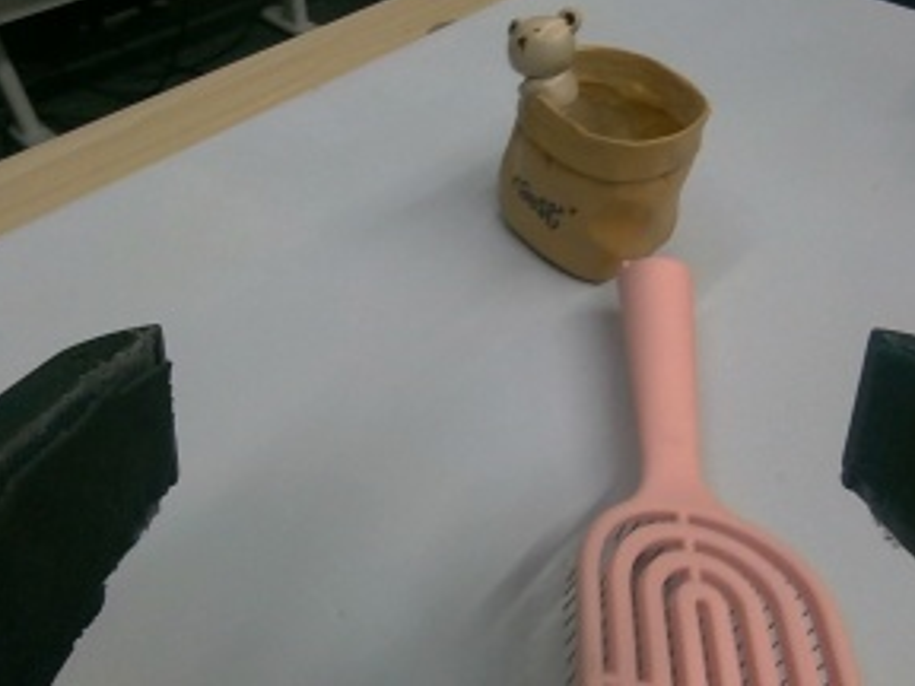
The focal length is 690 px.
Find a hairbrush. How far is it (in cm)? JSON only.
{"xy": [687, 544], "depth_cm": 20.6}
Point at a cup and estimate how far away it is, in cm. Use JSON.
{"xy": [602, 166], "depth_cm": 27.0}
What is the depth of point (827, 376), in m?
0.287
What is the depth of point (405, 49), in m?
0.463
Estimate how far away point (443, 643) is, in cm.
21.3
